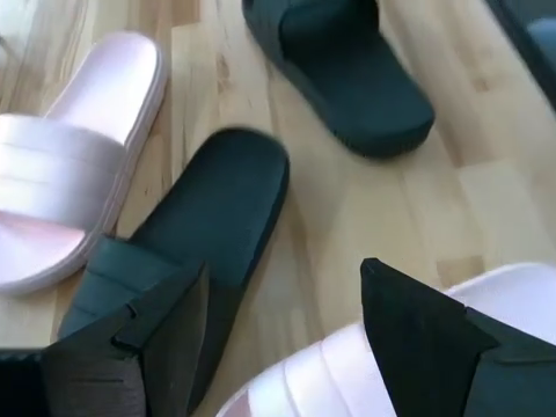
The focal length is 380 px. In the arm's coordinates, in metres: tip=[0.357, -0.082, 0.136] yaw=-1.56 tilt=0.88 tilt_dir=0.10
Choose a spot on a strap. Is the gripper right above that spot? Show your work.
Strap: pixel (346, 371)
Going straight down, the gripper lands at: (297, 349)
Gap right in the image ~ 0.025 m
Gap up in the image ~ -0.012 m
Image right, in the arm's axes = (cos(yaw), sin(yaw)) = (cos(-1.56), sin(-1.56)) = (0.011, -1.000)
Image up, in the arm's axes = (-sin(yaw), cos(yaw)) = (1.000, 0.011)
Move = gap right * image right + gap up * image up = 0.025 * (0.011, -1.000) + (-0.012) * (1.000, 0.011) = (-0.012, -0.025) m
Target = tip + move = (0.357, -0.082) + (-0.012, -0.025) = (0.345, -0.107) m
Distance to move = sqrt((-0.012)**2 + (-0.025)**2) = 0.028 m
Lined up (within 0.02 m)? 0.028 >= 0.02, so no
